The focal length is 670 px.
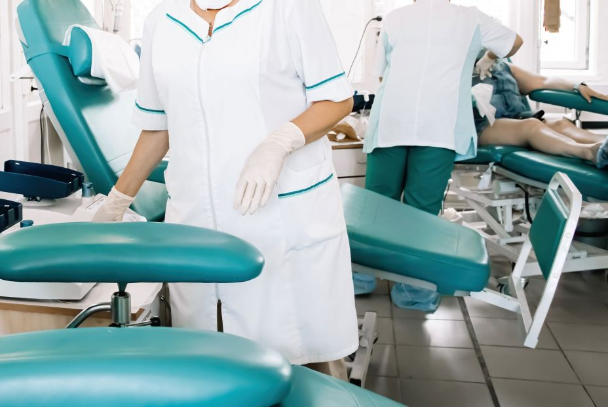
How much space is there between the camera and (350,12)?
4367 millimetres

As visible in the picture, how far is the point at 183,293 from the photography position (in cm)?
147

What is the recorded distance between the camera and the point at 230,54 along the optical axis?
53.5 inches

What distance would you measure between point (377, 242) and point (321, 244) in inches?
19.2

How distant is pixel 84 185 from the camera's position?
5.68 ft

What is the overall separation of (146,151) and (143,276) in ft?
2.61

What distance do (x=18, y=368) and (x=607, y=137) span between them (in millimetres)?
2776

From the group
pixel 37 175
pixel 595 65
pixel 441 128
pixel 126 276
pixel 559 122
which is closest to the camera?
pixel 126 276

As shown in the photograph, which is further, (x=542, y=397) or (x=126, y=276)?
(x=542, y=397)

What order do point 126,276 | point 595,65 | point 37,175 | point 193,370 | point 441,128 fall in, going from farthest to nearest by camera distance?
point 595,65, point 441,128, point 37,175, point 126,276, point 193,370

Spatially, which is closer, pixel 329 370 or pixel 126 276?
pixel 126 276

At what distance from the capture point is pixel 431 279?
187 centimetres

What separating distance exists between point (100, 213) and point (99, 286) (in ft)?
1.05

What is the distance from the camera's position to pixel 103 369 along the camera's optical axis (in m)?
0.52

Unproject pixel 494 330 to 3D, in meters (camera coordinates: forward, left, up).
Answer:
(2.72, -0.77, -0.51)

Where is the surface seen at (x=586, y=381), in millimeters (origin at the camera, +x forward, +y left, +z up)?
(2285, -960, -603)

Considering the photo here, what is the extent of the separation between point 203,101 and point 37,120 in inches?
53.3

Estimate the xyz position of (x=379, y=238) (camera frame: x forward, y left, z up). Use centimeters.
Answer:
(192, -22, -10)

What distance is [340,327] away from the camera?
1.52 m

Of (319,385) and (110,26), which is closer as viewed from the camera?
(319,385)

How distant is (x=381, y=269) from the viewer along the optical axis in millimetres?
1920

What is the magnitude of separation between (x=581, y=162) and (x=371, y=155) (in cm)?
97

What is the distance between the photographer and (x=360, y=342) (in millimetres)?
2248
